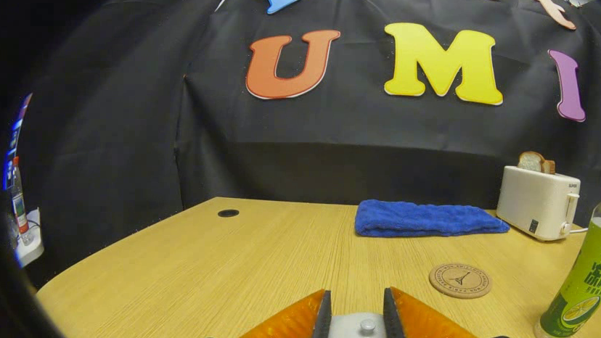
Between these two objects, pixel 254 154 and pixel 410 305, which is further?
pixel 254 154

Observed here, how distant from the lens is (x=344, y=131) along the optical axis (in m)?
0.59

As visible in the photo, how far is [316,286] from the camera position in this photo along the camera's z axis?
0.24 meters

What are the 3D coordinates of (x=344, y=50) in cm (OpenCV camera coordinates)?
(10.4, -40.4, 60.0)

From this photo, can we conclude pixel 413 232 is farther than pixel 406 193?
No

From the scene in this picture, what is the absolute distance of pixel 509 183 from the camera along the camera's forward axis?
374 mm

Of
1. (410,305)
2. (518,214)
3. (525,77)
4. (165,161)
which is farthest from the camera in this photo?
(165,161)

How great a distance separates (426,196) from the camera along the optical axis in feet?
1.72

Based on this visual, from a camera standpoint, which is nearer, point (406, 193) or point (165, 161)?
point (406, 193)

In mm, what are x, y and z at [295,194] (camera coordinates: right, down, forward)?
(-16, 78, 642)

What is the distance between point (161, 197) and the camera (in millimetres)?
700

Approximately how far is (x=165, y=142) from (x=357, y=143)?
25.12 inches

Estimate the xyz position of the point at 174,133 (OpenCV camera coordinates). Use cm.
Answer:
(-45.7, -15.4, 73.9)

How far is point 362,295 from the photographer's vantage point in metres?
0.22

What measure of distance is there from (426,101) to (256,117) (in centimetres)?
47.5

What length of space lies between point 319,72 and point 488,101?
47.9 cm

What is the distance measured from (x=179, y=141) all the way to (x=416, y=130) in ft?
2.47

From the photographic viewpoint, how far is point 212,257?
31.5cm

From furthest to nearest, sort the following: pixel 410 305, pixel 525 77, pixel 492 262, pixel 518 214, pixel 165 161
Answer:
1. pixel 165 161
2. pixel 525 77
3. pixel 518 214
4. pixel 492 262
5. pixel 410 305

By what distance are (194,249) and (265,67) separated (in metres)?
0.61

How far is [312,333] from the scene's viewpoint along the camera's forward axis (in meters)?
0.08

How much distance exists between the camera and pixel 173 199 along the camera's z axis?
73.1 centimetres

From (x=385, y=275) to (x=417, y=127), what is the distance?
0.43 meters
